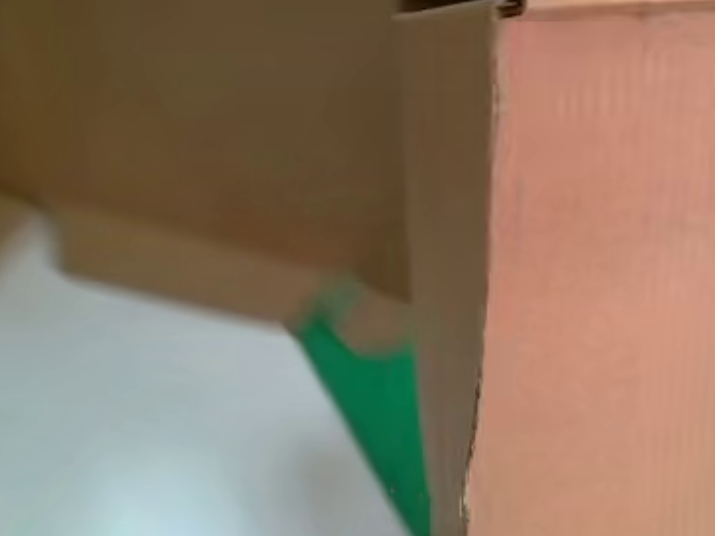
Can you tell how far the surface at 279,197 is from the camera?
Roughly 385 millimeters

Depth-wise, the surface at 134,468 or the surface at 201,268: which comes first?
The surface at 134,468

what depth is the surface at 330,146 at
Roughly 360 millimeters

Is it more than 200 millimeters from the camera to the surface at 226,57? Yes or no?
Yes

how far apart the surface at 226,81 and the surface at 256,464
Roughly 174 millimeters

How far away from the viewer does the surface at 226,81 sit?
Roughly 346 millimeters

Is distance camera to the surface at 256,464 smaller than 250 millimeters? Yes or no?
No

